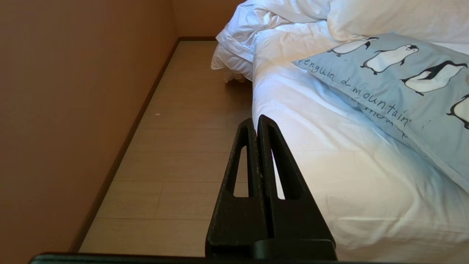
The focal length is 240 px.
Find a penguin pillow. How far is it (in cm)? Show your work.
Location: (396, 73)
Opposite edges: (380, 128), (440, 46)
Size in pixels = √((440 − 380)² + (128 − 46)²) = 102 px
Physical size ≈ 23.5 cm
Distance = focal length × physical size ÷ size in pixels = 240 × 23.5 ÷ 102 = 55.3 cm
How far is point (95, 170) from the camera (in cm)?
110.8
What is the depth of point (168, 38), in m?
2.210
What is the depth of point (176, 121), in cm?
157.6
